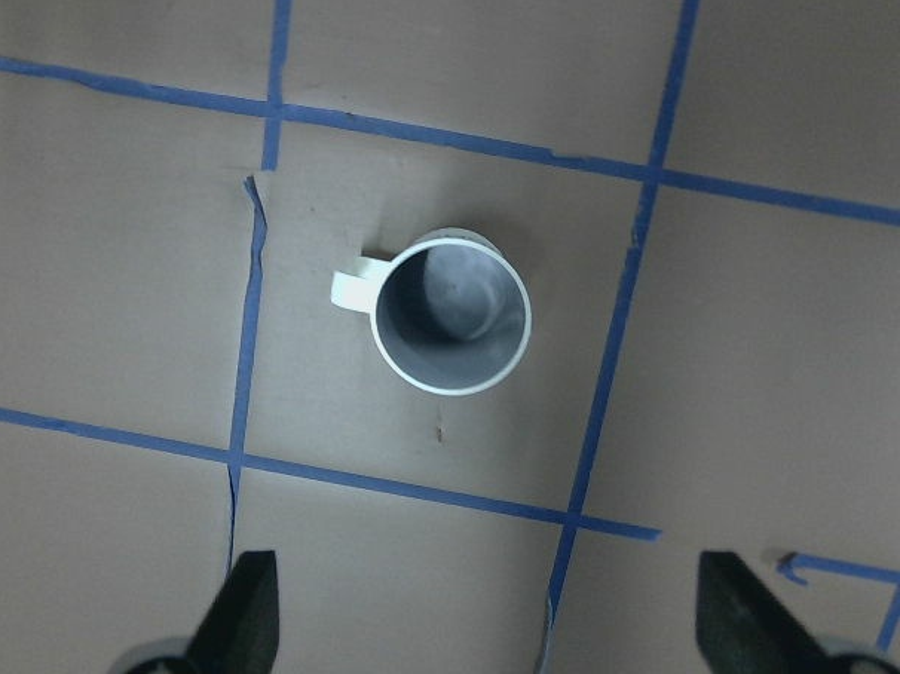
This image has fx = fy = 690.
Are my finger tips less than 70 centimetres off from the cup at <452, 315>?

yep

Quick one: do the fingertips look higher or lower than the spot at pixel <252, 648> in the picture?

higher

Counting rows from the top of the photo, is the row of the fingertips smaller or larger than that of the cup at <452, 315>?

larger

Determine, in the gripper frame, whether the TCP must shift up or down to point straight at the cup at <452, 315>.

up

